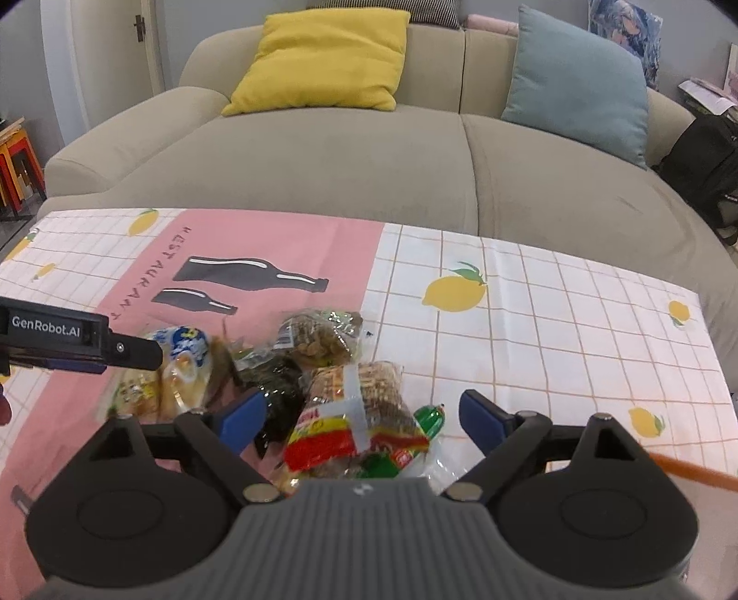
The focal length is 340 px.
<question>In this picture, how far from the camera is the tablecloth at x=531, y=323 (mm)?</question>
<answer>Roughly 295 mm.</answer>
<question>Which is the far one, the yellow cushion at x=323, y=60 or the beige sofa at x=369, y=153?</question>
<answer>The yellow cushion, I'd say.</answer>
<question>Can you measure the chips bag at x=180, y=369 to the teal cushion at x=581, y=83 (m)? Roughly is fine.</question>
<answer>1.02 m or so.</answer>
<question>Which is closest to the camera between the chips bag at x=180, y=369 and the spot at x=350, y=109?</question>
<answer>The chips bag at x=180, y=369 is closer to the camera.</answer>
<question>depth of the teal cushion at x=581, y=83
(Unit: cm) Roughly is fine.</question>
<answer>It's about 62 cm away.</answer>
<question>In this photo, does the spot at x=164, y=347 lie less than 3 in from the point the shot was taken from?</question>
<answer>No</answer>
